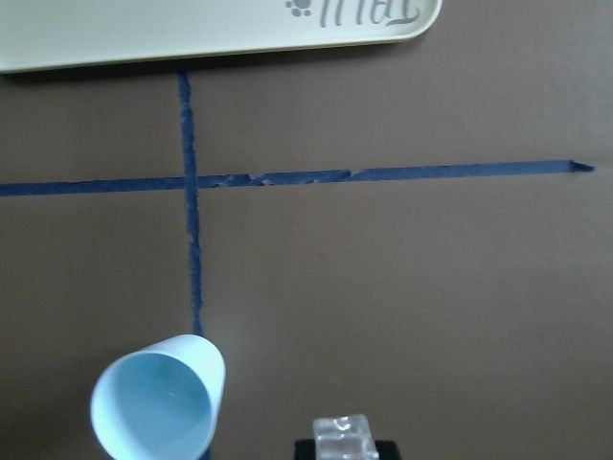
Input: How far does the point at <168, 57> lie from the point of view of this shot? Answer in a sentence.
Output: The point at <168, 57> sits about 34.9 centimetres away.
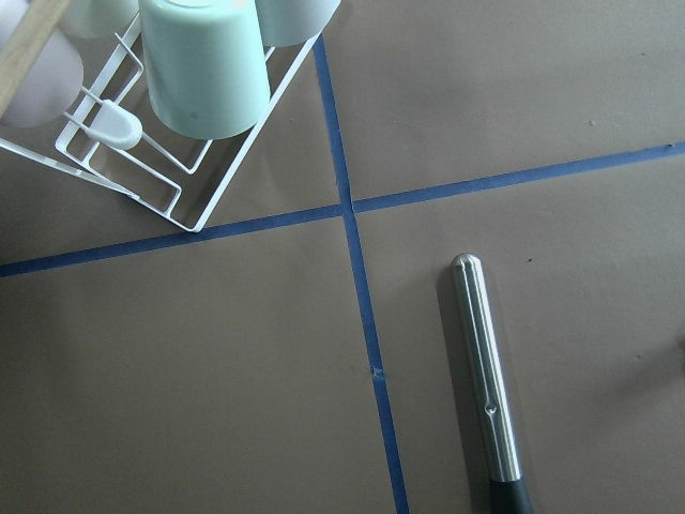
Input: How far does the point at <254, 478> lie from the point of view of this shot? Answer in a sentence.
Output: The point at <254, 478> sits about 39.5 centimetres away.
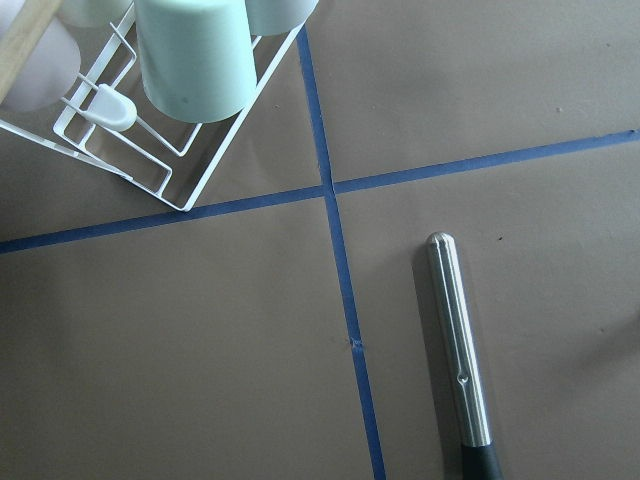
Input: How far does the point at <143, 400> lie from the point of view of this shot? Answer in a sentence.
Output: The point at <143, 400> sits about 39.4 centimetres away.
